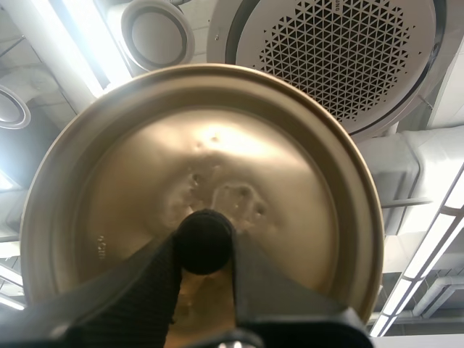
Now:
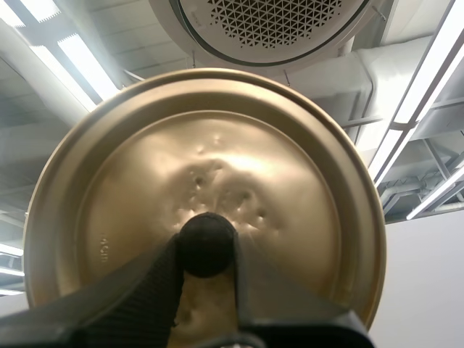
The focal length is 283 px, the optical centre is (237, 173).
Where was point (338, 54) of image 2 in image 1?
[382, 135]
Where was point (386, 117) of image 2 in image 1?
[436, 199]
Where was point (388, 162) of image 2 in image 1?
[440, 248]
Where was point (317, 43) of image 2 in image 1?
[363, 124]
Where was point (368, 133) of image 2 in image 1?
[416, 215]
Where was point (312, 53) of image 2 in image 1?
[357, 133]
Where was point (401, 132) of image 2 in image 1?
[453, 217]
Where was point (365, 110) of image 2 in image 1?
[411, 191]
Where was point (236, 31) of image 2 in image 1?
hidden
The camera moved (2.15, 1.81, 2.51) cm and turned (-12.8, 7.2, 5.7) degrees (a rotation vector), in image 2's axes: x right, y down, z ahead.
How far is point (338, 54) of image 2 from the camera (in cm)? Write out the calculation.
Match in image 1: (382, 135)
Lens distortion: small
With the camera's turn undone = (382, 135) rotated by (12.8, -7.2, -5.7) degrees = (339, 59)
Parallax in y = 59 - 54 = 5 px, too small to triangulate
Estimated depth ≈ 176.2 cm
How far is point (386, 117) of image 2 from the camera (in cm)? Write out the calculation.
Match in image 1: (436, 199)
Lens distortion: small
With the camera's turn undone = (436, 199) rotated by (12.8, -7.2, -5.7) degrees = (387, 119)
Parallax in y = 119 - 117 = 2 px, too small to triangulate
Estimated depth ≈ 189.8 cm
